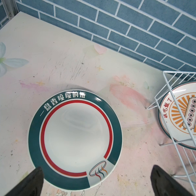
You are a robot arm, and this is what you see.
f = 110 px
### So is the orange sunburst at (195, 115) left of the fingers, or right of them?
right

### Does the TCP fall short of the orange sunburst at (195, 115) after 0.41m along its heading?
No.

